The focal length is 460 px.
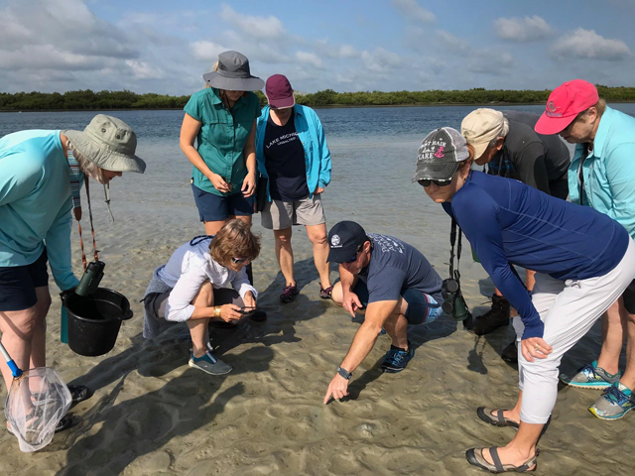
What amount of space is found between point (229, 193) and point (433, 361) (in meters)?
2.37

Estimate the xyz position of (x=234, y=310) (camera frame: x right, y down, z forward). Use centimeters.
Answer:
(-61, 54, 340)

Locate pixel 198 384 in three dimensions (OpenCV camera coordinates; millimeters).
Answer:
(-920, 1136, 3561)

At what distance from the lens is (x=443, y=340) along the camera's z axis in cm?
418

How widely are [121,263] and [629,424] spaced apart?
5.61 m

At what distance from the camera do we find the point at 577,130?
2.85 m

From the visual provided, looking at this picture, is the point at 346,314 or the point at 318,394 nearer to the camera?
the point at 318,394

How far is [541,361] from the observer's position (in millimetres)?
2443

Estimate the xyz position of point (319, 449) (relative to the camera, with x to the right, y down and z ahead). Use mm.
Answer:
(16, 1325, 2869)

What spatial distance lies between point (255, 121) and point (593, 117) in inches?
109

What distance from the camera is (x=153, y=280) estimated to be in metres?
3.76

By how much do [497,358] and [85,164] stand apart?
3.43 m

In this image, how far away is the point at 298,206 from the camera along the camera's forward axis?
493 cm

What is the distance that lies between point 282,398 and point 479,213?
6.66 ft

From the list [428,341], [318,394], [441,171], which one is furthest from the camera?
[428,341]

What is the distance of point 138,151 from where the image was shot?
20031mm

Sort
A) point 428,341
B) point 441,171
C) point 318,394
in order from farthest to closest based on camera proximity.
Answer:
point 428,341, point 318,394, point 441,171

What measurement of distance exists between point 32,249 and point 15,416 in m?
0.94

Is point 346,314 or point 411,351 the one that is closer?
point 411,351

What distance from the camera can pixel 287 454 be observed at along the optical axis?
9.30ft

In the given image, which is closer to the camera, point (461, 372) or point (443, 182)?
point (443, 182)

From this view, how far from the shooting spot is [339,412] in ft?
10.6

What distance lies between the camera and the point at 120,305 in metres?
3.37
